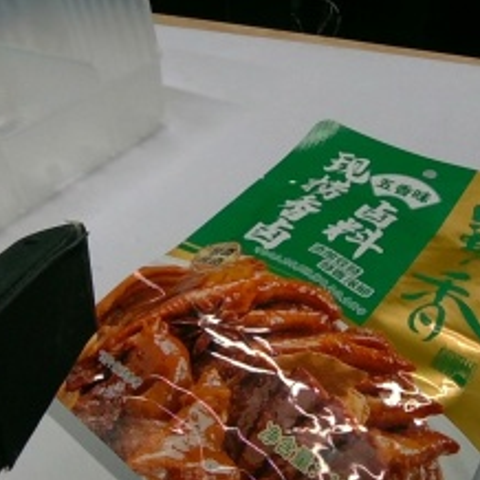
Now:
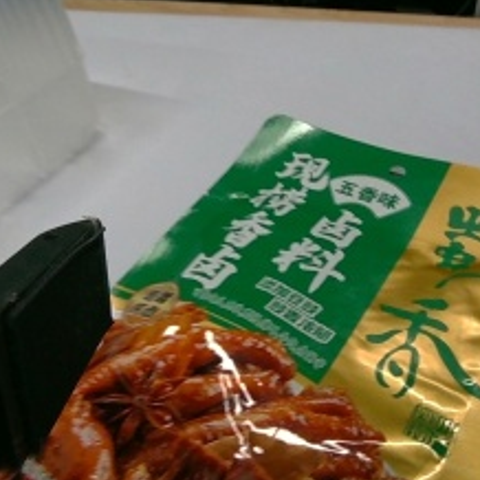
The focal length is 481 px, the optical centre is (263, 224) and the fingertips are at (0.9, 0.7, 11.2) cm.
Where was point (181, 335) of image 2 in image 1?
[245, 280]
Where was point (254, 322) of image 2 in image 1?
[307, 275]
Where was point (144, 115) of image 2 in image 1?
[201, 113]
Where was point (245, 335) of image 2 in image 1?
[299, 284]
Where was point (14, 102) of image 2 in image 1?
[100, 87]
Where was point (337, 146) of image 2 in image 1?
[378, 150]
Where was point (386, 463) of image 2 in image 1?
[415, 385]
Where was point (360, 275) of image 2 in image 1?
[396, 250]
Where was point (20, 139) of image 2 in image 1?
[101, 119]
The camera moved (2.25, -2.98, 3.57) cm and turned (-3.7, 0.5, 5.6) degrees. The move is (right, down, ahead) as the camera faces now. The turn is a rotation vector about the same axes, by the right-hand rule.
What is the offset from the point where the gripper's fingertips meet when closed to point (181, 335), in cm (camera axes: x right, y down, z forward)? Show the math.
Match in image 1: (245, 280)
Lens distortion: small
Without the rotation = (245, 280) rotated by (3.7, -0.5, -5.6) degrees = (245, 250)
Parallax in y = 250 - 335 = -85 px
Pixels from centre = 250 - 224 = 26 px
Depth = (focal length · move down - pixels from centre · move ahead) / parallax = (481 · (-2.98) - 26 · 3.57) / (-85) = (-1433.38 - 92.82) / (-85) = -1526.2 / (-85) = 18.0 cm
Right of the camera = (x - centre x) · depth / focal length = (181 - 263) · 18.0 / 481 = -3.1 cm
Down from the camera = (y - centre y) · depth / focal length = (335 - 224) · 18.0 / 481 = 4.2 cm
Offset = (right, down, depth) - fingertips = (-3.1, 4.2, 18.0) - (0.9, 0.7, 11.2) = (-4.0, 3.5, 6.8) cm
Between the fingers? no
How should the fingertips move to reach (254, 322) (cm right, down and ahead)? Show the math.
Match in image 1: (307, 275)
Lens distortion: small
Without the rotation = (307, 275) rotated by (3.7, -0.5, -5.6) degrees = (306, 239)
Parallax in y = 239 - 322 = -83 px
Pixels from centre = 239 - 224 = 15 px
Depth = (focal length · move down - pixels from centre · move ahead) / parallax = (481 · (-2.98) - 15 · 3.57) / (-83) = (-1433.38 - 53.55) / (-83) = -1486.93 / (-83) = 17.9 cm
Right of the camera = (x - centre x) · depth / focal length = (254 - 263) · 17.9 / 481 = -0.3 cm
Down from the camera = (y - centre y) · depth / focal length = (322 - 224) · 17.9 / 481 = 3.6 cm
Offset = (right, down, depth) - fingertips = (-0.3, 3.6, 17.9) - (0.9, 0.7, 11.2) = (-1.2, 2.9, 6.7) cm
Between the fingers? no
